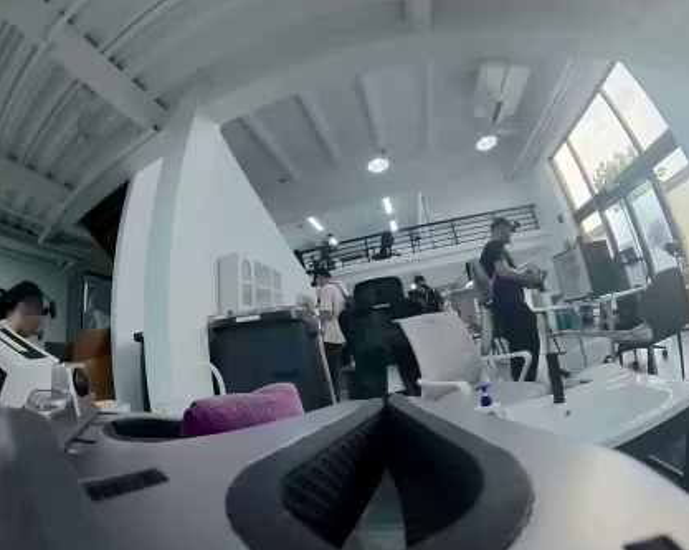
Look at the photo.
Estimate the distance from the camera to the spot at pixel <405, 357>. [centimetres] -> 136
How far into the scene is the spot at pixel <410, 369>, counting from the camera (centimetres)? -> 136
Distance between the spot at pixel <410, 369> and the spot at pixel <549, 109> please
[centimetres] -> 545
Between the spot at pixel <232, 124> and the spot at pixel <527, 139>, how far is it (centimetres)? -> 659
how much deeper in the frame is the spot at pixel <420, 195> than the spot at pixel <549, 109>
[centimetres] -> 305
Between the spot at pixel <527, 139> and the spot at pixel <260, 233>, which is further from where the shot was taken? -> spot at pixel <527, 139>
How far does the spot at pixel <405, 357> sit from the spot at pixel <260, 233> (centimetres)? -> 290
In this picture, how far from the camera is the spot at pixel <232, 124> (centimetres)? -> 484
